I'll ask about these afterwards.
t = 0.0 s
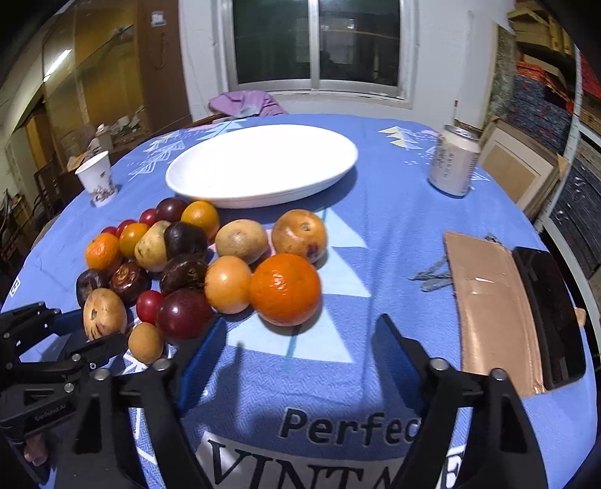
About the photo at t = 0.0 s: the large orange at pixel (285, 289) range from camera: 0.130 m.
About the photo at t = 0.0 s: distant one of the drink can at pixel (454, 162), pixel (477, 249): The drink can at pixel (454, 162).
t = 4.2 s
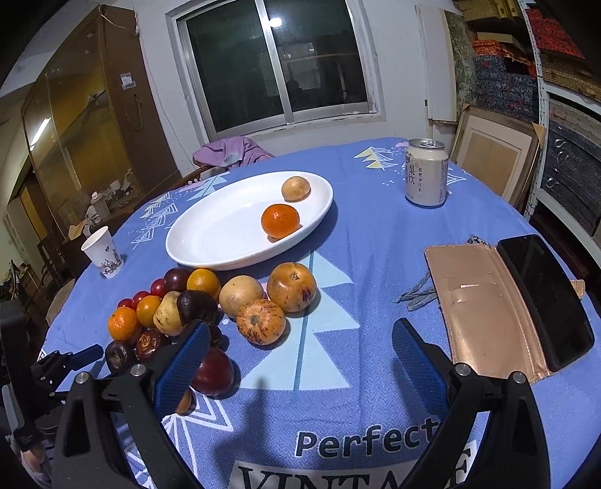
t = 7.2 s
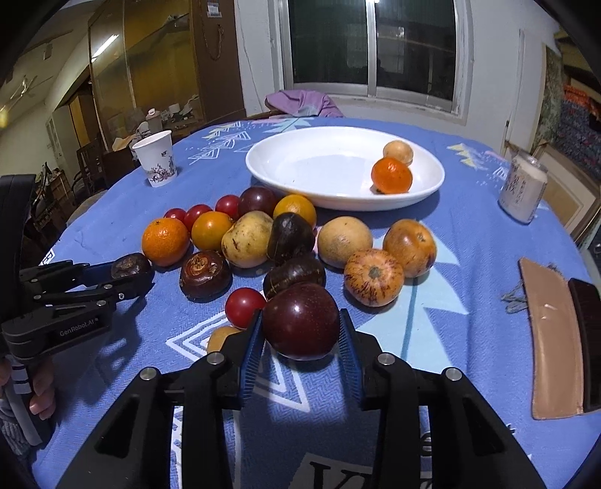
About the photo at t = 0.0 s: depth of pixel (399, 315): 0.149 m.
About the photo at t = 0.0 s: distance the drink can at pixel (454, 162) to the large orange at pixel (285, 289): 0.268 m.
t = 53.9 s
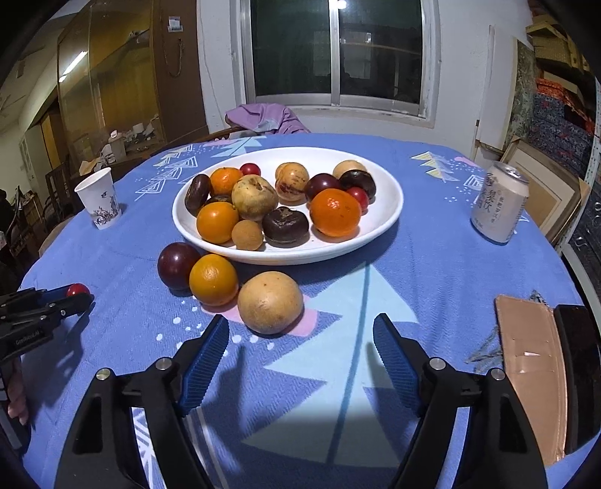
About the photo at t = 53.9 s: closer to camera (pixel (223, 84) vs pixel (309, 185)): Pixel (309, 185).
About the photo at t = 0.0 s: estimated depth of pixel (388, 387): 0.114 m.
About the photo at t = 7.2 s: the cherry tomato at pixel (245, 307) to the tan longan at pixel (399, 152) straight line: 0.290 m.
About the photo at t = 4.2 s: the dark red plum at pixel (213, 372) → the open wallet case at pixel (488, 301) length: 0.235 m.
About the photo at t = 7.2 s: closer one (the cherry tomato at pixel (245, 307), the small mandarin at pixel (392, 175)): The cherry tomato.
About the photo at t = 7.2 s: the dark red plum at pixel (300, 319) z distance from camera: 0.105 m.
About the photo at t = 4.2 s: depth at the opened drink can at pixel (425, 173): 0.262 m.
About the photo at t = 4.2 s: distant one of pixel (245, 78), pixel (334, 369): Pixel (245, 78).
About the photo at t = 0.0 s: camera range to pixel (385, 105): 1.077 m.
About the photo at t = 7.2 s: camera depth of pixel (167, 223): 0.179 m.
